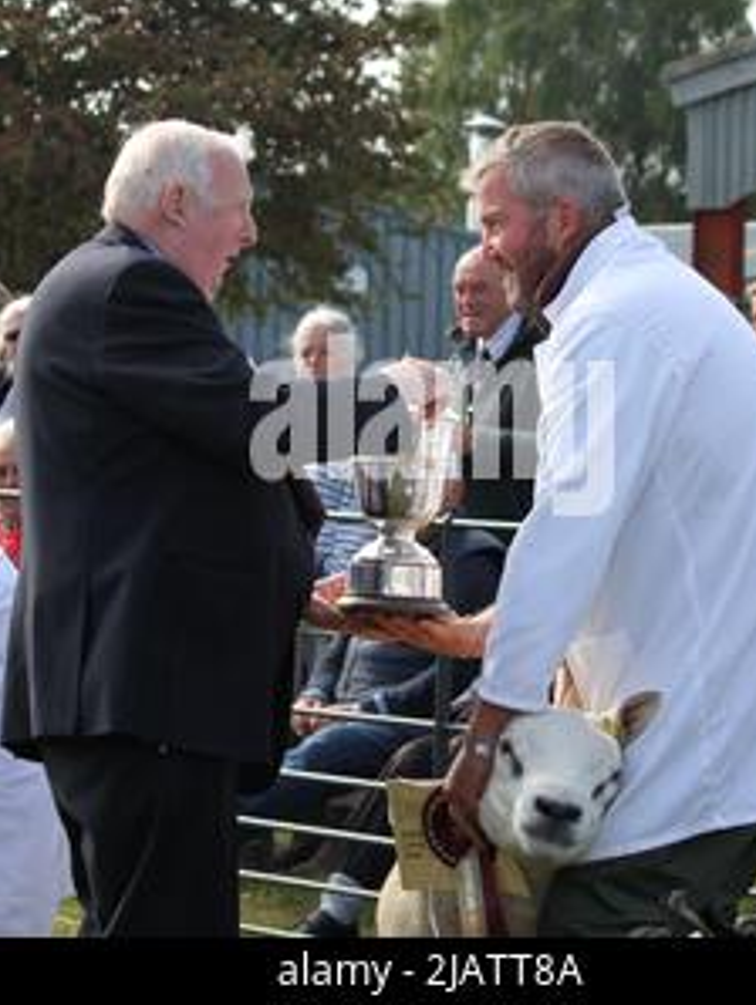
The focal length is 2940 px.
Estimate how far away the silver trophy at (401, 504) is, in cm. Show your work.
Edges: (422, 425), (429, 616)
Physical size ~ 34.1 cm
Size in the image = sqrt((429 - 422)**2 + (616 - 425)**2) = 191 px
Distance from the camera = focal length * physical size / size in the image = 2940 * 34.1 / 191 = 524.9 cm
